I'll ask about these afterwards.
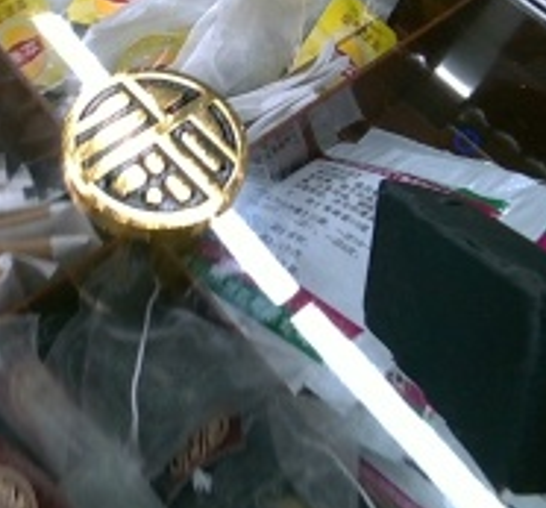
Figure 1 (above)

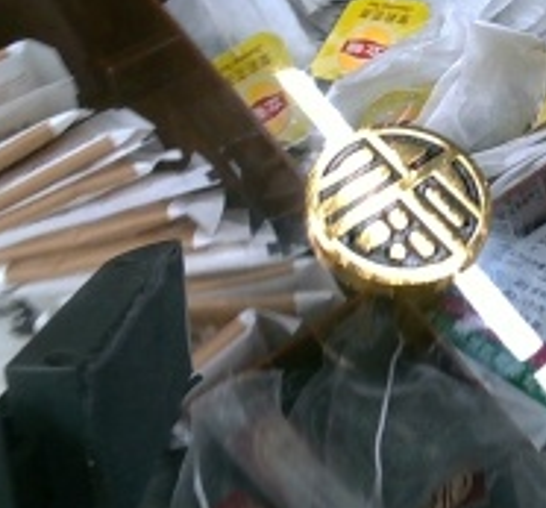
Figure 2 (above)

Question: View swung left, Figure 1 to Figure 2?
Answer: yes

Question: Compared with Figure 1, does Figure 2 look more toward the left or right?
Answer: left

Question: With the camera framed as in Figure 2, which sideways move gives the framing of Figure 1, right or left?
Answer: right

